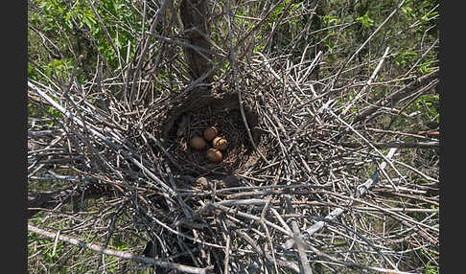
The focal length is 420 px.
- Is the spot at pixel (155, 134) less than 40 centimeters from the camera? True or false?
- False
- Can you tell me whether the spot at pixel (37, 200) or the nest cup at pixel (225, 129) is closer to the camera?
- The spot at pixel (37, 200)
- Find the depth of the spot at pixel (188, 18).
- 62.2 centimeters
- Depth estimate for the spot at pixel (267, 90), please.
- 79.9 centimeters
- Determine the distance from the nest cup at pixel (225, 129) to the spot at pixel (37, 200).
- 38.7 centimeters
